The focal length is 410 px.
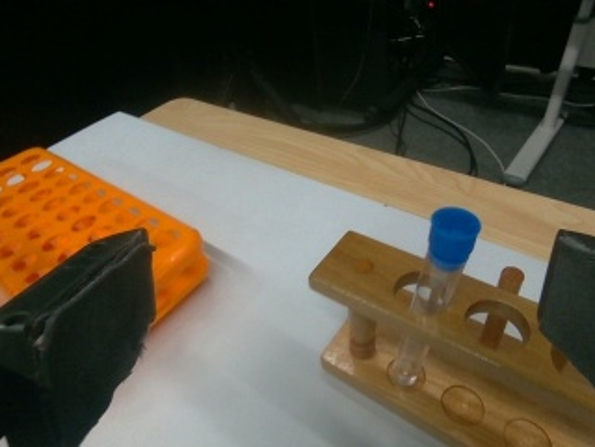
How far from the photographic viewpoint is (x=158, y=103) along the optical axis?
1.369m

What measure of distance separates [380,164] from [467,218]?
0.285m

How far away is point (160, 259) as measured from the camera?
0.827 feet

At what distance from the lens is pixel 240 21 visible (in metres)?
1.417

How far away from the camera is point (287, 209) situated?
1.144ft

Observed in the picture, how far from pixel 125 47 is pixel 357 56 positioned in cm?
76.3

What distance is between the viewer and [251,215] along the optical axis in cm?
34.9

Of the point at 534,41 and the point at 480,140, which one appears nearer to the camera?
the point at 480,140

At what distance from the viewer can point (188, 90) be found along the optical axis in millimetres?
1461

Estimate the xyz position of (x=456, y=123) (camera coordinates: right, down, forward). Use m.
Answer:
(0.634, -0.397, 1.595)

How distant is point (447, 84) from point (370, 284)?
1.921 metres

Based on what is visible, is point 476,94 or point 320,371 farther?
point 476,94

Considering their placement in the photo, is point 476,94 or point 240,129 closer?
point 240,129

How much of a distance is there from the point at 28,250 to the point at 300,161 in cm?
26.1

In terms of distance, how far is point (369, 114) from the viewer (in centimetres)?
161.2

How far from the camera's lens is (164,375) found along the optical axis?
0.246 metres

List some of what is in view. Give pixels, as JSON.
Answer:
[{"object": "wooden rack", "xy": [430, 358]}]

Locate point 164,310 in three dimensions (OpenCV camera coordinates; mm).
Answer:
(-86, 56, 264)
